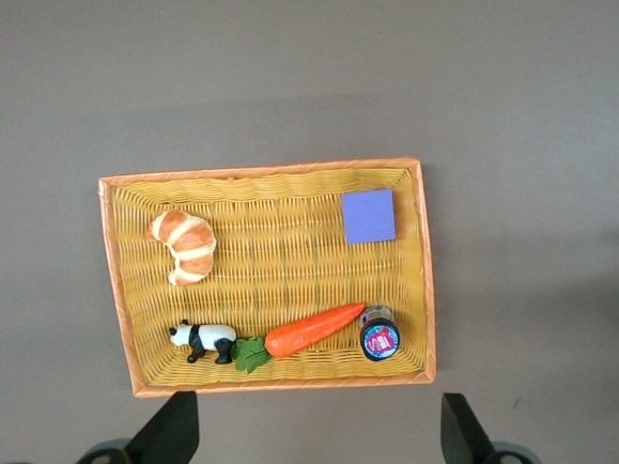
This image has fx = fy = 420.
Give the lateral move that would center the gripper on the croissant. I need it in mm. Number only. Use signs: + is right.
-190
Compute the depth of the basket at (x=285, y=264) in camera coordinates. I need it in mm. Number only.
572
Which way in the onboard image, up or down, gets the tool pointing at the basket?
up
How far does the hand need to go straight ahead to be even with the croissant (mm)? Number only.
362
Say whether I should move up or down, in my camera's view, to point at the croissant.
up
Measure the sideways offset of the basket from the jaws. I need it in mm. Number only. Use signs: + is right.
-72
